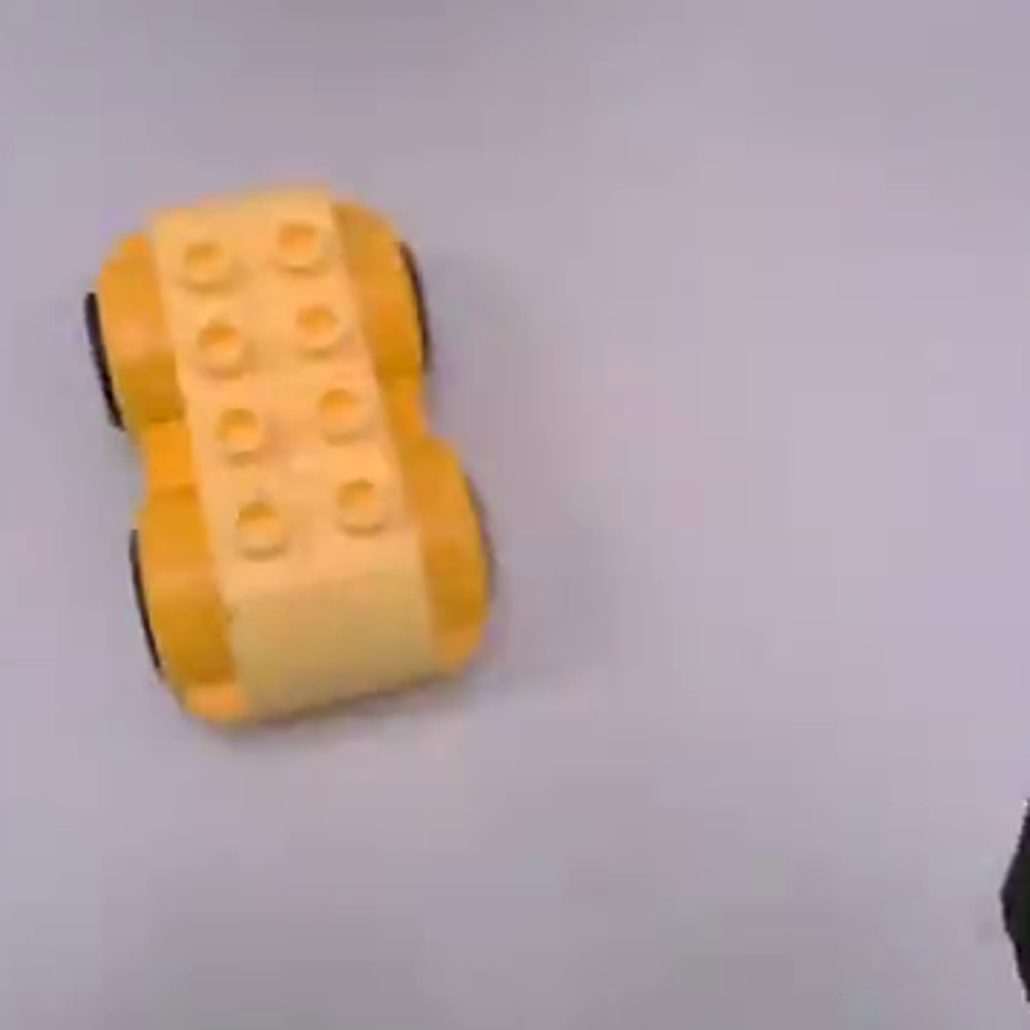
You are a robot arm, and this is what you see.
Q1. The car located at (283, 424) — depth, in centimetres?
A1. Approximately 18.2 centimetres.

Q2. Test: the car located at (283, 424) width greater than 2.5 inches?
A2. no

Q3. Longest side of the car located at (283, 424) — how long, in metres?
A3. It measures roughly 0.090 metres.

